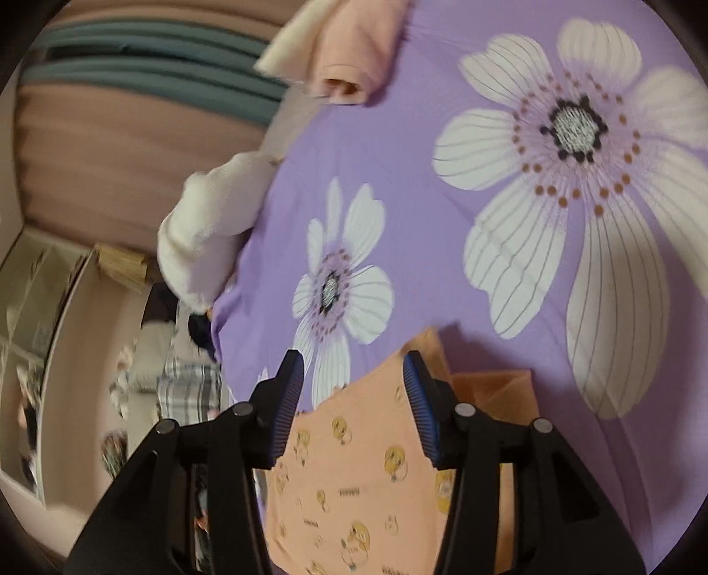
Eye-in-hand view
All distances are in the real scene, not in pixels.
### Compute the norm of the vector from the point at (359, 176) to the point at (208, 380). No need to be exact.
roughly 41 inches

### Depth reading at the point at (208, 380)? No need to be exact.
roughly 37 inches

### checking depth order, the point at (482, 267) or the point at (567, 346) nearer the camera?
the point at (567, 346)

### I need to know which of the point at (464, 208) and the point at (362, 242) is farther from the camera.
the point at (362, 242)

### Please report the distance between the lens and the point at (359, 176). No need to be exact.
roughly 11 inches

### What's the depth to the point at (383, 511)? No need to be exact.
roughly 6 inches

